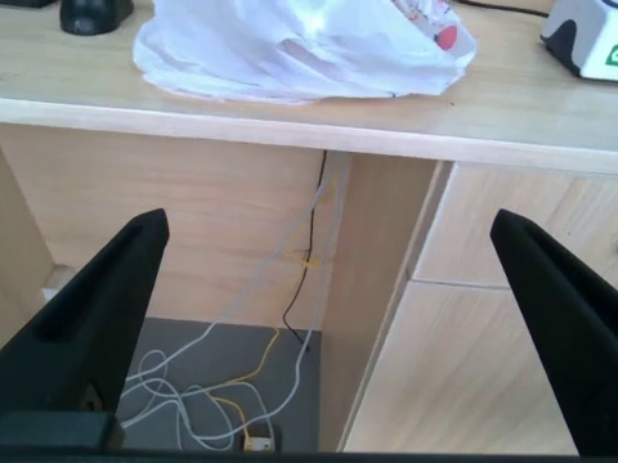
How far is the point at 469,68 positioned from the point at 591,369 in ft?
1.16

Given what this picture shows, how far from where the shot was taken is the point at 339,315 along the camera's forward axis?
0.84 metres

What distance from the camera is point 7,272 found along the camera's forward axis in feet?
2.98

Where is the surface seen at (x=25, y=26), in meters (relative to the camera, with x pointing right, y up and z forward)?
(-0.271, 0.196, 0.400)

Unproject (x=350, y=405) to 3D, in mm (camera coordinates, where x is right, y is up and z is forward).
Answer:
(60, -254, 611)

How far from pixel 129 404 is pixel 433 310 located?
94.7 cm

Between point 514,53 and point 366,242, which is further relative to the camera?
point 366,242

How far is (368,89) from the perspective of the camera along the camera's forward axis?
29.7cm

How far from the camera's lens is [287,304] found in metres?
1.16

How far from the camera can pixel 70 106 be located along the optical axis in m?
0.30

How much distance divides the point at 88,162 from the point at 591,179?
878 mm

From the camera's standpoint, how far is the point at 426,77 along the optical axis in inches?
12.03

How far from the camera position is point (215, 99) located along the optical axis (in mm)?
318

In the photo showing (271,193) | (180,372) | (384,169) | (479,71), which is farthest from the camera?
(180,372)

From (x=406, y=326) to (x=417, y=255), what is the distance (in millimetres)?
94

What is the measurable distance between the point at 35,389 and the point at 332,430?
80.1cm

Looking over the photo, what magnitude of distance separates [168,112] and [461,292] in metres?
0.29

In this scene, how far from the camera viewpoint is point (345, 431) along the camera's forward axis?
64.8 cm

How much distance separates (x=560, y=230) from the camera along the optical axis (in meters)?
0.34

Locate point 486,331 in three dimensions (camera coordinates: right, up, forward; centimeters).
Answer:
(17.9, -10.1, 43.0)

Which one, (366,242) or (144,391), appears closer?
(366,242)

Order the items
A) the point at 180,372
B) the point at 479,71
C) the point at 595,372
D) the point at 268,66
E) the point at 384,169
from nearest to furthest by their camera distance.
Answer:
1. the point at 595,372
2. the point at 268,66
3. the point at 479,71
4. the point at 384,169
5. the point at 180,372
